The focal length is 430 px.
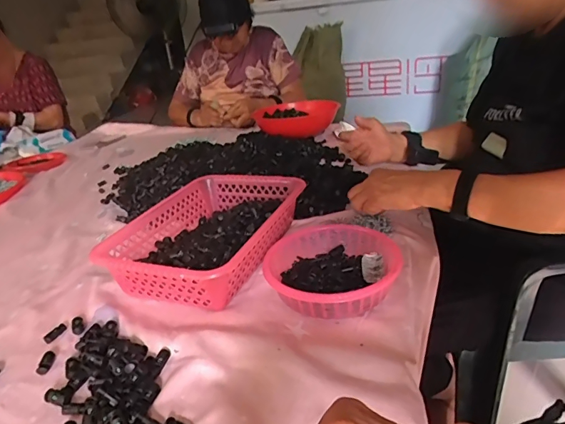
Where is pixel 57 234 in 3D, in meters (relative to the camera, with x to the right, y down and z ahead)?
(-0.401, 0.040, 0.763)

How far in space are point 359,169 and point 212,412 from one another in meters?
0.616

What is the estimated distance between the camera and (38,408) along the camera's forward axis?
0.427m

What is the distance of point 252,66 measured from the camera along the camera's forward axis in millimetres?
1364

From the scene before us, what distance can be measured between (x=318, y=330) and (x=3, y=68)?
61.00 inches

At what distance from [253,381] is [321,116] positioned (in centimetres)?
86.1

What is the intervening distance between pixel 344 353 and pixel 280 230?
0.255 metres

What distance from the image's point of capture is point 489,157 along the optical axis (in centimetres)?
69.5

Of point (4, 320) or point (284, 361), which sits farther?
point (4, 320)

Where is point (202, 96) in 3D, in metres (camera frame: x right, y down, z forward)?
(-0.271, -0.389, 1.446)

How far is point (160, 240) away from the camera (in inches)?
26.33

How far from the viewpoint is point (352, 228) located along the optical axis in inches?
23.56

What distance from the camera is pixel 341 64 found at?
2.025 meters

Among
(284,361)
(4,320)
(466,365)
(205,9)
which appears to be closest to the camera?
(284,361)

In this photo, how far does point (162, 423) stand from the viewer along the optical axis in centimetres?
39.3

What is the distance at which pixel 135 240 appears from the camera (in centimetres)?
62.3

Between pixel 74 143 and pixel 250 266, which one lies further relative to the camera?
pixel 74 143

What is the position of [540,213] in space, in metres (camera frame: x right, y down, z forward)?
(0.322, 0.002, 0.534)

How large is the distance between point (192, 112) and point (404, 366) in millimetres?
1165

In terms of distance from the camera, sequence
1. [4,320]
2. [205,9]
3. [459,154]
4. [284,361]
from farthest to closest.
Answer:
[205,9]
[459,154]
[4,320]
[284,361]

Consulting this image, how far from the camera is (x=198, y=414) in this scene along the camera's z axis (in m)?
0.402

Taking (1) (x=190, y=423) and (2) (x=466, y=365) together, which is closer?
(1) (x=190, y=423)

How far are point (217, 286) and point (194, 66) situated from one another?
3.546 feet
